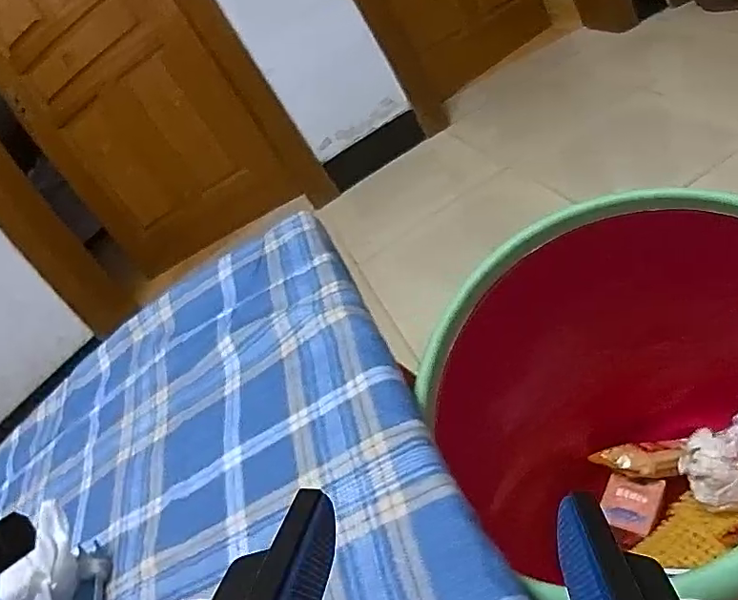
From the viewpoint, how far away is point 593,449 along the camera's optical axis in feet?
1.37

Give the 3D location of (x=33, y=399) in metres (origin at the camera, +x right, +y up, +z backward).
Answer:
(-1.287, -0.340, -1.960)

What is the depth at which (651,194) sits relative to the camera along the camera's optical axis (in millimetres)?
310

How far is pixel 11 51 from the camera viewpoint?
68.96 inches

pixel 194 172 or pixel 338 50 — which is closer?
pixel 338 50

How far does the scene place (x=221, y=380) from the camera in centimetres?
39.1

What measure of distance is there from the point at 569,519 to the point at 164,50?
6.783 ft

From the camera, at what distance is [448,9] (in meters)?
2.07

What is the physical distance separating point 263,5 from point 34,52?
914mm

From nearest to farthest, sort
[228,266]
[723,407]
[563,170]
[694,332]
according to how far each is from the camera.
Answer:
1. [694,332]
2. [723,407]
3. [228,266]
4. [563,170]

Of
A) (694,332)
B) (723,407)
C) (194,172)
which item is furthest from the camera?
(194,172)

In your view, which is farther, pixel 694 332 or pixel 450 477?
pixel 694 332

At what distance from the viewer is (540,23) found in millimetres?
2273

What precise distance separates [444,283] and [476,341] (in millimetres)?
980

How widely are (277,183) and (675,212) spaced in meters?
1.91

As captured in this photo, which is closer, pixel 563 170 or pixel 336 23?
pixel 563 170

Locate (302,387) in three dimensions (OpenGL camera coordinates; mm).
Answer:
(-39, -50, -337)

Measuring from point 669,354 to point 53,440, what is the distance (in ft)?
1.72

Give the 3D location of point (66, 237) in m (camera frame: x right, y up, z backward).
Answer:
(-1.096, 0.243, -1.922)

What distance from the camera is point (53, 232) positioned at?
6.076ft

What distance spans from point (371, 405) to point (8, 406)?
218.6cm

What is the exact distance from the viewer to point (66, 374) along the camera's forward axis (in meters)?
1.97

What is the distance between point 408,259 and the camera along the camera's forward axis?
1.47 m
